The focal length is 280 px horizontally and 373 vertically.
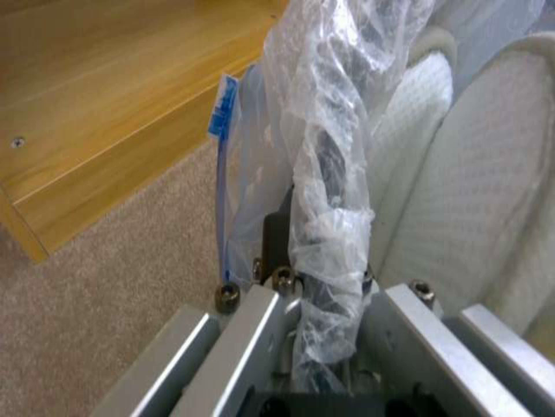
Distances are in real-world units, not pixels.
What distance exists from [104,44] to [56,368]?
366 mm

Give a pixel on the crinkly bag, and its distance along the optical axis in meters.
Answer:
(323, 174), 0.103 meters

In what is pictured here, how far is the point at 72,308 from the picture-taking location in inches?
14.25

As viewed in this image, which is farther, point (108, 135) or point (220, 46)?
point (220, 46)

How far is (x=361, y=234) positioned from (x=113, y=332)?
14.60 inches

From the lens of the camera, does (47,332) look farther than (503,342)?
Yes

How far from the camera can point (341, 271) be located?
0.097 metres

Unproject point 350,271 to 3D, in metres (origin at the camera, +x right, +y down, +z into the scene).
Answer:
(0.025, 0.016, 0.098)

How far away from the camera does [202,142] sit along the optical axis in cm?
51.7

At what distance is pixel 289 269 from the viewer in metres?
0.104

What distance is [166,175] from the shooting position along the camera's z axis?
1.565 ft

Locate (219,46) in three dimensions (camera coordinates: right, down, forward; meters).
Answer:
(-0.104, -0.225, 0.515)

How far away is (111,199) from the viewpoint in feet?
1.373

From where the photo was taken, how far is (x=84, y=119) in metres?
0.382

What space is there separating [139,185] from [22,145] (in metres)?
0.143

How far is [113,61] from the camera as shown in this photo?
1.457 feet

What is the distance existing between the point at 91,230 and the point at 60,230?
4.0 cm

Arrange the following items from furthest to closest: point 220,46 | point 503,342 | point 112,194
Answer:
1. point 220,46
2. point 112,194
3. point 503,342
